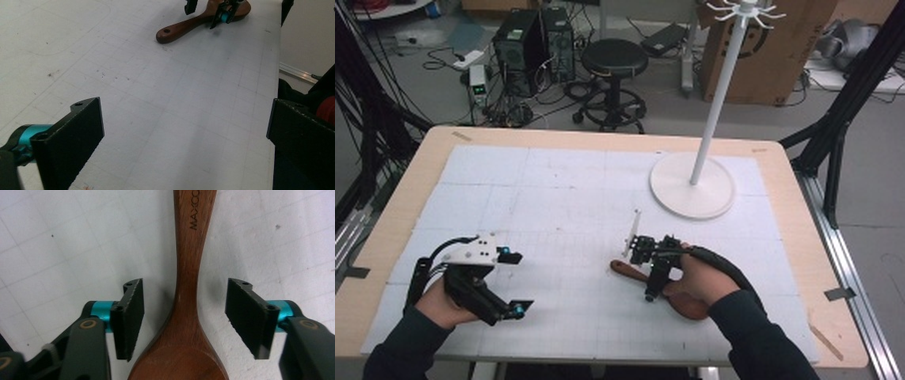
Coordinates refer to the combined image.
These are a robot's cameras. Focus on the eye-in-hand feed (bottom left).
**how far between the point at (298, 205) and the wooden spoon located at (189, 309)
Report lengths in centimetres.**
About 8.2 cm

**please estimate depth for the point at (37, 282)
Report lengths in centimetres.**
About 11.2 cm

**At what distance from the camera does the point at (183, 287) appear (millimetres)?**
About 94 mm

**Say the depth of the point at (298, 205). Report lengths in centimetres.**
About 9.2 cm

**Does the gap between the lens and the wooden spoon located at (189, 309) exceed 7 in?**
No

